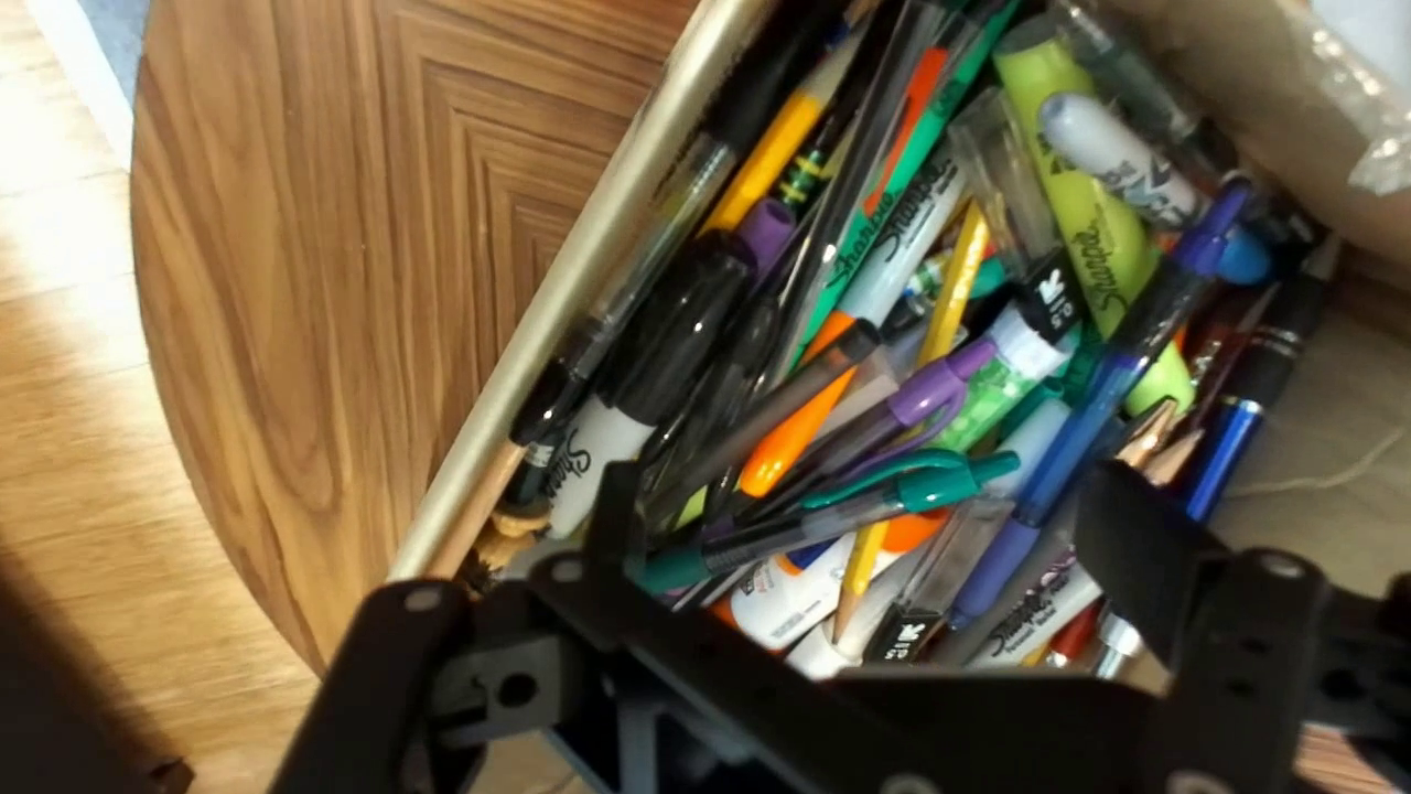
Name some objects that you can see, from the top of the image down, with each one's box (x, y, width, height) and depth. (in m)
1. green marker: [798, 0, 221, 355]; 0.174 m
2. lime green highlighter: [993, 15, 201, 400]; 0.189 m
3. yellow pencil: [701, 31, 160, 203]; 0.172 m
4. blue pen: [949, 179, 302, 450]; 0.184 m
5. purple pen: [735, 197, 61, 88]; 0.177 m
6. yellow pencil: [833, 202, 157, 440]; 0.195 m
7. blue pen: [1176, 237, 164, 286]; 0.213 m
8. green marker: [929, 303, 148, 149]; 0.204 m
9. orange marker: [739, 312, 116, 186]; 0.196 m
10. purple pen: [736, 337, 261, 188]; 0.199 m
11. teal pen: [637, 451, 383, 142]; 0.214 m

